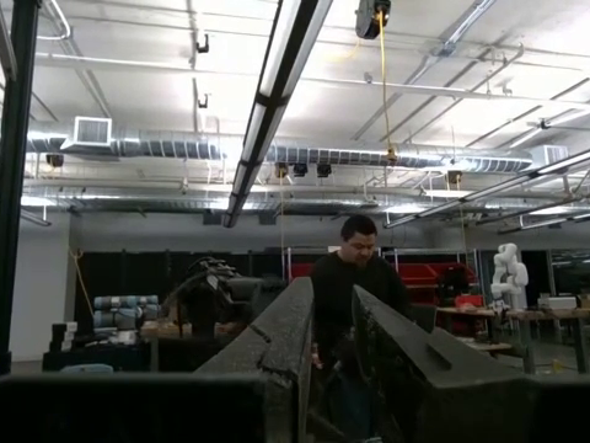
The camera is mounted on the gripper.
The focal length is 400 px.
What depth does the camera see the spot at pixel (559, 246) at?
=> 513.7cm, roughly.
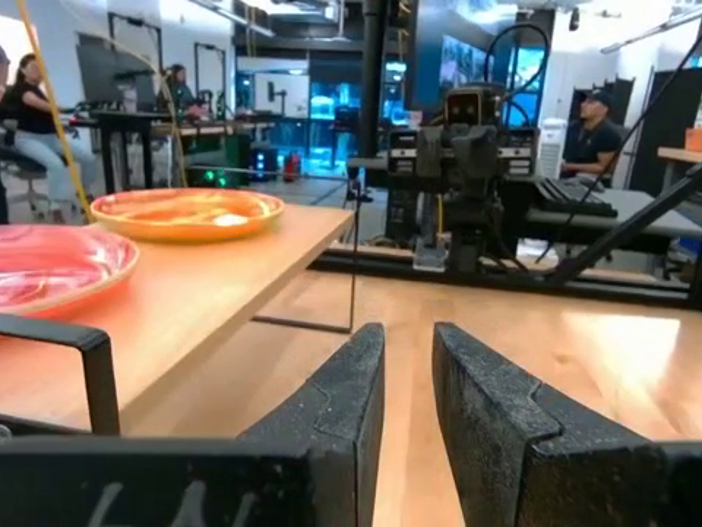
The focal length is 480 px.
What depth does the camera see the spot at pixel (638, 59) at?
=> 480.2cm, roughly.
